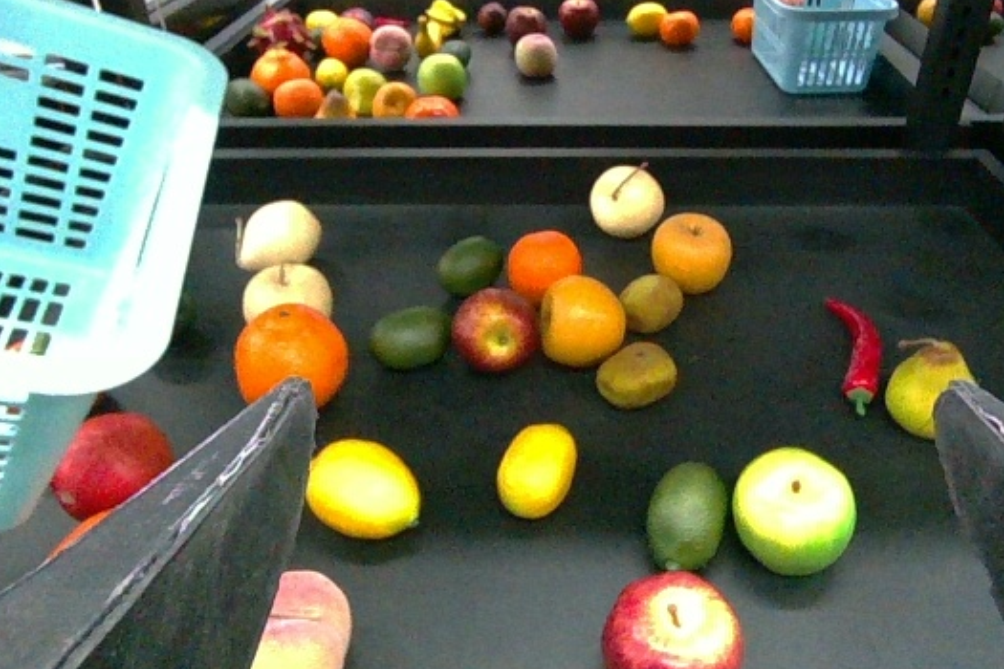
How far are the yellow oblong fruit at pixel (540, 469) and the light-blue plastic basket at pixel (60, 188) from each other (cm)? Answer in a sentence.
Between the yellow oblong fruit and the light-blue plastic basket, the distance is 40cm.
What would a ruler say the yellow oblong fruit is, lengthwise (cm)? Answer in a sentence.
Based on the photo, the length of the yellow oblong fruit is estimated at 8cm.
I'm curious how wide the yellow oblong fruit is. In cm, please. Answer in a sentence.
The width across the yellow oblong fruit works out to 6cm.
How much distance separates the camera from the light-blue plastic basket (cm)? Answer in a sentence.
Seen from the camera, the light-blue plastic basket lies at a depth of 54cm.
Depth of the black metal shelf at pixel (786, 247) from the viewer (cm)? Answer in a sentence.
Looking through the camera, the black metal shelf is about 90cm away.
